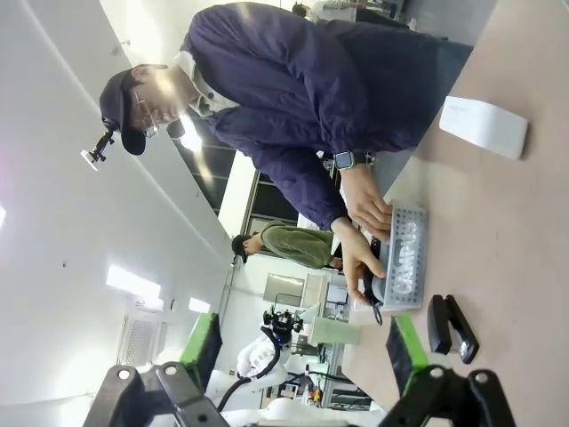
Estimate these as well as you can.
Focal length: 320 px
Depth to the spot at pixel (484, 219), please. About 42.0 cm
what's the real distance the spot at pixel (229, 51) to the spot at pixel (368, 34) About 32.1 cm
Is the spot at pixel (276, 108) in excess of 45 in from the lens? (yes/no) No
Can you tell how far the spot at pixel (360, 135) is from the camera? About 63.4 cm
